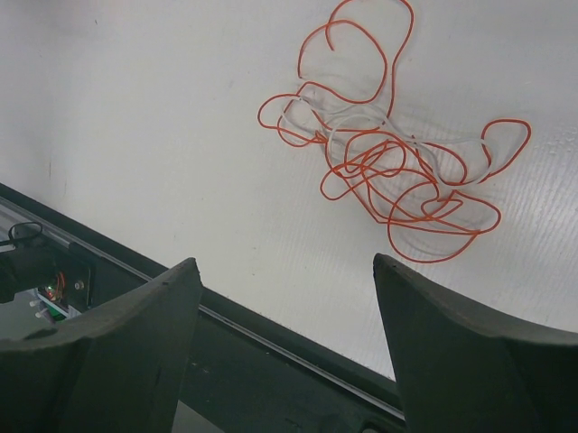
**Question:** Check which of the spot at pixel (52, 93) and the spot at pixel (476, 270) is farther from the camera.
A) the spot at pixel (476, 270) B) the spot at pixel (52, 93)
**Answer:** B

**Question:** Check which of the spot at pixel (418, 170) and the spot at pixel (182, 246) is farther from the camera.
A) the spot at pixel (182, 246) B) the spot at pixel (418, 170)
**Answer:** A

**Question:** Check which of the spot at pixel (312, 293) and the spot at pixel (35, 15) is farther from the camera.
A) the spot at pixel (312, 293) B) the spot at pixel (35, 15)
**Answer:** B

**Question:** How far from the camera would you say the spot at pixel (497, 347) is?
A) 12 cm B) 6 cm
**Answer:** B

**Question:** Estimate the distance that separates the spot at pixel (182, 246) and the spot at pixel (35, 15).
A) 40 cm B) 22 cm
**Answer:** A

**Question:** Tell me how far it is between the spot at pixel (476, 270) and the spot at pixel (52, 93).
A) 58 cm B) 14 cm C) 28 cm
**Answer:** A

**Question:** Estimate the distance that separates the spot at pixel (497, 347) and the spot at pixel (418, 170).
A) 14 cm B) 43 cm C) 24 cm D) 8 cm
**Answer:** C

